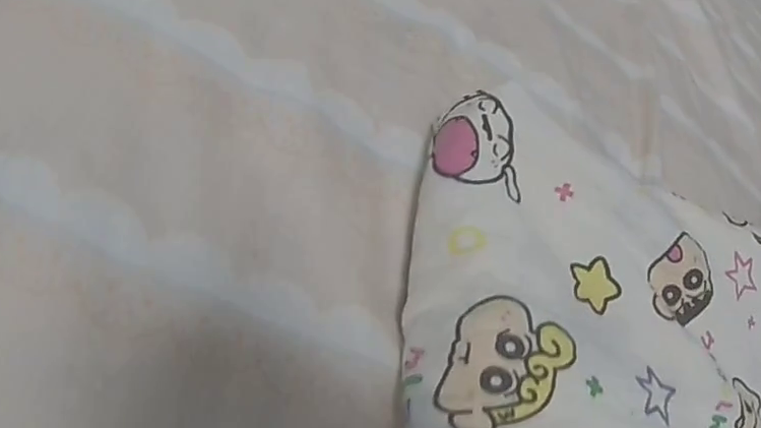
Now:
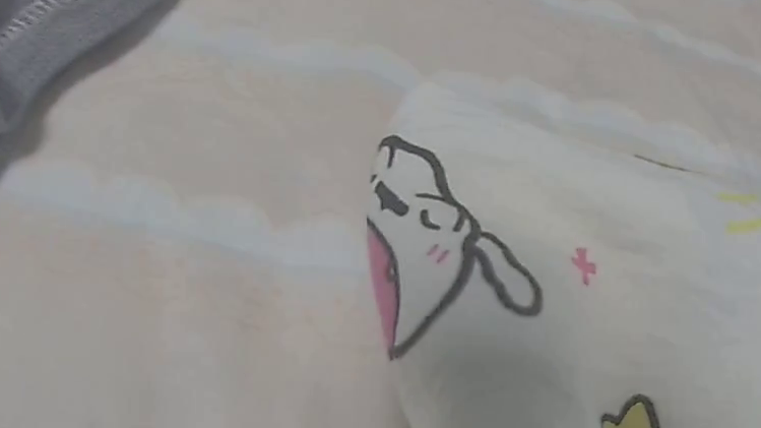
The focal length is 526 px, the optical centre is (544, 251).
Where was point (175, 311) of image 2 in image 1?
[165, 92]
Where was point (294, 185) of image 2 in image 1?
[267, 31]
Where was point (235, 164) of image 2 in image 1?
[225, 2]
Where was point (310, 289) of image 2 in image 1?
[268, 105]
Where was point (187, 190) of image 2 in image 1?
[186, 10]
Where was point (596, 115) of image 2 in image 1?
[490, 53]
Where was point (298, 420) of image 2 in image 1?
[245, 189]
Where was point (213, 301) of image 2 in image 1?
[196, 93]
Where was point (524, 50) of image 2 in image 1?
out of view
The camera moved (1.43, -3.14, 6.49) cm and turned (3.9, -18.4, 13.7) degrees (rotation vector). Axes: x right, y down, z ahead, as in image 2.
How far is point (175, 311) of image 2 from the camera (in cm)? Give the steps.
Match in image 1: (165, 92)
Lens distortion: too large to triangulate
Depth by eye ≈ 11.7 cm
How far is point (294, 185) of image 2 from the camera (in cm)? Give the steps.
Match in image 1: (267, 31)
Lens distortion: too large to triangulate
Depth by eye ≈ 14.5 cm
